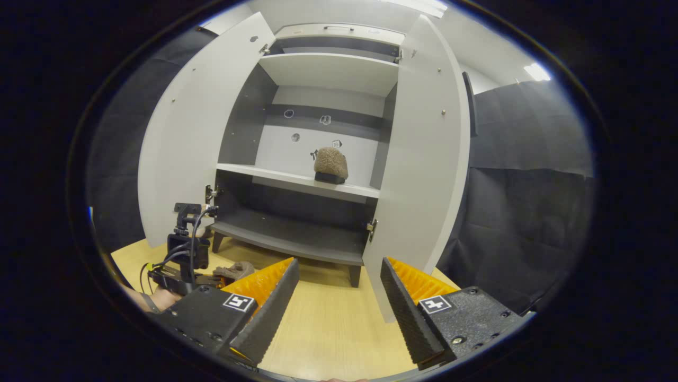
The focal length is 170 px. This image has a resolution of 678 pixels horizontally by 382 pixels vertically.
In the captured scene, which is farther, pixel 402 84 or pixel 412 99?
pixel 402 84

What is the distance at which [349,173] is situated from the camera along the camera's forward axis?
0.651 m

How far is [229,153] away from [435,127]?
1.763 feet

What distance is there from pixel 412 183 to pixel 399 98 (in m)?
0.264

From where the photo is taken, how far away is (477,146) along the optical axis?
2.670 ft

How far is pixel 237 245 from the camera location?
0.504 metres

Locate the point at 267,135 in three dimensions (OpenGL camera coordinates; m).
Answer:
(-0.302, 0.282, -0.625)

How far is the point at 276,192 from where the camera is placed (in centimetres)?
63.2

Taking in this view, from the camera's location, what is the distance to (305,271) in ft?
1.532

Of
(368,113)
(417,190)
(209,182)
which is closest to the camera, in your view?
(417,190)

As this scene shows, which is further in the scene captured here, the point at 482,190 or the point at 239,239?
the point at 482,190

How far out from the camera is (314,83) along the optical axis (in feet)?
1.802

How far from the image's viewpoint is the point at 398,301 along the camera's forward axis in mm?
86

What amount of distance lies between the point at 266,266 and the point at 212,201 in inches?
10.74

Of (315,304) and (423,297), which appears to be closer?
(423,297)

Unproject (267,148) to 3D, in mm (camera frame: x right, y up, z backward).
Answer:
(-302, 218, -635)

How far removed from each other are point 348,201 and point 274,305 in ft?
1.855

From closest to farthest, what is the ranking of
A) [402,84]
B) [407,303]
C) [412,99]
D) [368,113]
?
[407,303] < [412,99] < [402,84] < [368,113]

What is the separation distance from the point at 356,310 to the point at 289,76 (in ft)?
2.989

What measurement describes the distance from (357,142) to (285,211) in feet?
1.377

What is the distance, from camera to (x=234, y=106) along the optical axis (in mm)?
368

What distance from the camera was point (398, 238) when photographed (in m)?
0.240

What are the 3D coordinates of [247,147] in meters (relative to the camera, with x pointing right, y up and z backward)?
(-0.343, 0.198, -0.537)
